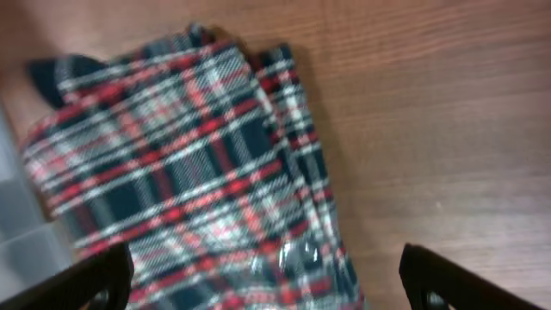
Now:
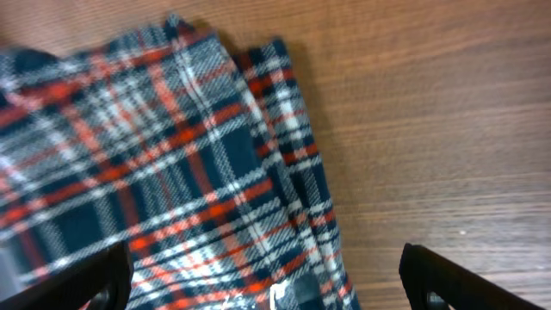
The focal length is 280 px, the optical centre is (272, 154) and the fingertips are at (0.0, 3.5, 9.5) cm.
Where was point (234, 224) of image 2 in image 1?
[250, 197]
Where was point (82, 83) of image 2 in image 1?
[128, 85]
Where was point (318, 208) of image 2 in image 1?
[318, 185]
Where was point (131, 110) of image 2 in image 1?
[167, 105]
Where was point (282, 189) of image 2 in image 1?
[289, 168]
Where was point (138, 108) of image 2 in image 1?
[172, 104]
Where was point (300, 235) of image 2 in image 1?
[304, 206]
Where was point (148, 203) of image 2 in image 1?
[180, 181]
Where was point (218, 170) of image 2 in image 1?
[237, 153]
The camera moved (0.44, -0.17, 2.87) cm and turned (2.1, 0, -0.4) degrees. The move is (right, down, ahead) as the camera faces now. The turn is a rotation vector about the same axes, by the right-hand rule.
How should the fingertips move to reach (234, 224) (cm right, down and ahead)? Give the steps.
In image 1: (250, 197)
Lens distortion: small
Without the rotation = (250, 197) rotated by (-2.1, 0, 0.4) degrees = (250, 207)
Parallax in y = 207 - 224 = -17 px
Pixels from centre = 207 - 154 = 53 px
Depth = (focal length * move down - pixels from centre * move ahead) / parallax = (280 * (-0.17) - 53 * 2.87) / (-17) = (-47.6 - 152.11) / (-17) = -199.71 / (-17) = 11.7 cm
Right of the camera = (x - centre x) * depth / focal length = (234 - 272) * 11.7 / 280 = -1.6 cm
Down from the camera = (y - centre y) * depth / focal length = (224 - 154) * 11.7 / 280 = 2.9 cm
From the fingertips = (right, down, depth) - fingertips = (-1.6, 2.9, 11.7) - (0.0, 3.5, 9.5) = (-1.6, -0.6, 2.2) cm
Would closing now pinch that exact spot? no
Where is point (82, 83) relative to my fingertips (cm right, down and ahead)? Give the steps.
In image 1: (128, 85)
Lens distortion: small
Without the rotation = (128, 85) rotated by (-2.1, 0, 0.4) degrees = (130, 95)
Parallax in x = 130 - 82 = 48 px
Pixels from centre = 130 - 272 = -142 px
Depth = (focal length * move right - pixels from centre * move ahead) / parallax = (280 * 0.44 - (-142) * 2.87) / 48 = (123.2 - (-407.54)) / 48 = 530.74 / 48 = 11.1 cm
Right of the camera = (x - centre x) * depth / focal length = (82 - 272) * 11.1 / 280 = -7.5 cm
Down from the camera = (y - centre y) * depth / focal length = (83 - 154) * 11.1 / 280 = -2.8 cm
From the fingertips = (right, down, depth) - fingertips = (-7.5, -2.8, 11.1) - (0.0, 3.5, 9.5) = (-7.5, -6.3, 1.6) cm
Would closing now pinch that exact spot? no
